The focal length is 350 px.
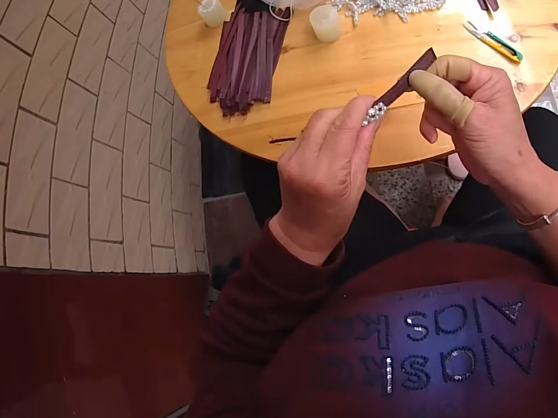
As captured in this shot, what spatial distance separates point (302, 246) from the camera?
275 mm

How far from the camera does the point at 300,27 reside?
1.659ft

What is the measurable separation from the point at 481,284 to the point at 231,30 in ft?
1.699

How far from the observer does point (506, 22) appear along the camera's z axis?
0.403m

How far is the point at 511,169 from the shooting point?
20.5 centimetres

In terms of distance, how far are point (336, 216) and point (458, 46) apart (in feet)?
1.190

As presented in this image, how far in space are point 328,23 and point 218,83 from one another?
0.622 ft

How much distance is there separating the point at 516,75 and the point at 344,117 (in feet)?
1.135

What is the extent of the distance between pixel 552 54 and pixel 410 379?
499mm

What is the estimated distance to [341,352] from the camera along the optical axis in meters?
0.240

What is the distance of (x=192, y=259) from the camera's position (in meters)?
0.990

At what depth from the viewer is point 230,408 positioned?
0.825 feet

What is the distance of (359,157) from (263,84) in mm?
300

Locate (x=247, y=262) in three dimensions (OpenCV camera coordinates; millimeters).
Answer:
(-29, 47, 310)

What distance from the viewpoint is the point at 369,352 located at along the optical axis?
23.6 centimetres

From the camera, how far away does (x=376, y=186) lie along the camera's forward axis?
3.079 ft

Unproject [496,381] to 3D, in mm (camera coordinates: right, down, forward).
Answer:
(126, 112, 169)

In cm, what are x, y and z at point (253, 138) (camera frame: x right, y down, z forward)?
(-3.8, -9.8, 49.5)
